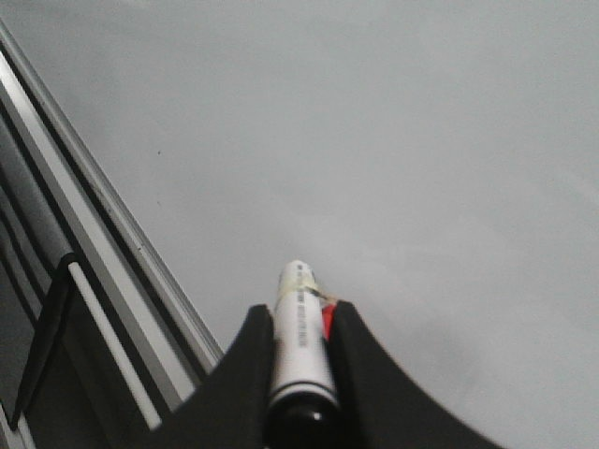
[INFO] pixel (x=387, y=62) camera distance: 21.6cm
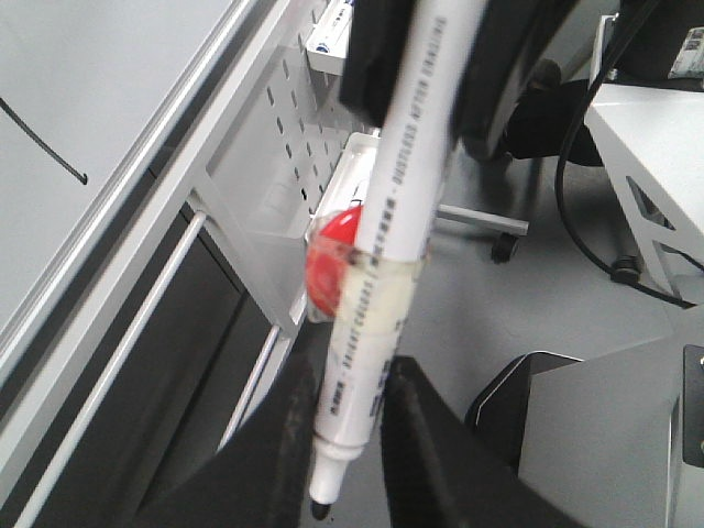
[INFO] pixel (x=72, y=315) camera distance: 35.7cm
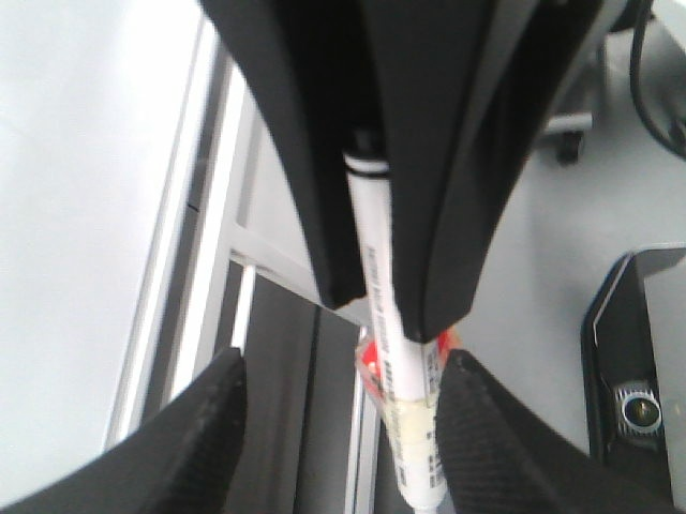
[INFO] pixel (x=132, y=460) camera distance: 7.0cm
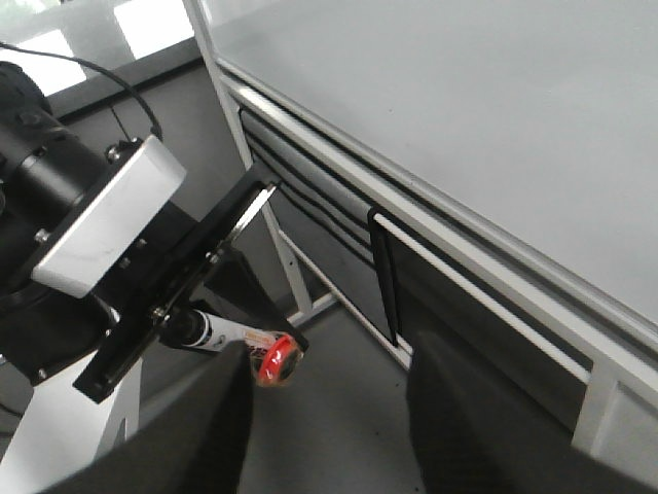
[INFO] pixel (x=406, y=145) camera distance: 46.7cm
